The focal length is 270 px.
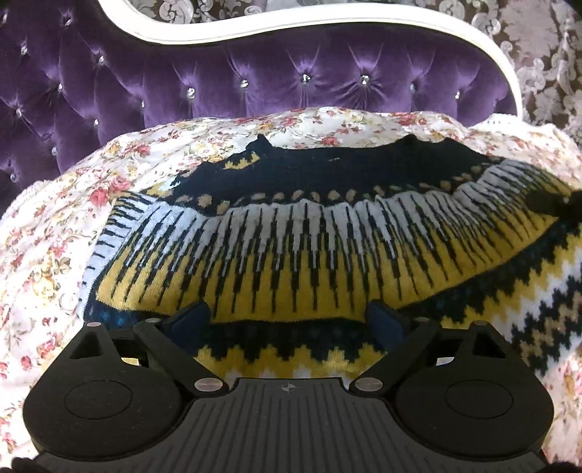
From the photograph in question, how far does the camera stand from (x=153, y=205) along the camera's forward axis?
18.6 cm

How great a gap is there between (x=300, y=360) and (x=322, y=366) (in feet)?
0.04

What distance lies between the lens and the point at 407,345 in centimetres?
7.5

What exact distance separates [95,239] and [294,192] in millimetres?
189

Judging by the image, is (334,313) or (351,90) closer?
(334,313)

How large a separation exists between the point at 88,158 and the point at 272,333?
1.392ft

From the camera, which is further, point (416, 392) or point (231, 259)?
point (231, 259)

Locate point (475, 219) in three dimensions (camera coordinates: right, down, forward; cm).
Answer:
(14.5, -1.8, 17.2)

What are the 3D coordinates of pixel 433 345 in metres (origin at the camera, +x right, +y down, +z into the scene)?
(0.048, 0.034, 0.075)

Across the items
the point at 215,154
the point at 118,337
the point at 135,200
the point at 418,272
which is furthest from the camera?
the point at 215,154

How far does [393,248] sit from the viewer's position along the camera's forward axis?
0.16 m

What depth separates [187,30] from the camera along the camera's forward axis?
32.2 cm

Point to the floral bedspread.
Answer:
[44,233]

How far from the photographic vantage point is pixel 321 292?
14.1cm

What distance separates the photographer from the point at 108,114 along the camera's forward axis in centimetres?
35.4

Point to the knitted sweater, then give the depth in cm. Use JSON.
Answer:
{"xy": [291, 247], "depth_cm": 16.0}

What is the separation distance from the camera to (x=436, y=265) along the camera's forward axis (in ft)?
0.48

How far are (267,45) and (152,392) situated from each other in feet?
1.44

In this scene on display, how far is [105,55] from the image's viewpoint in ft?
0.97
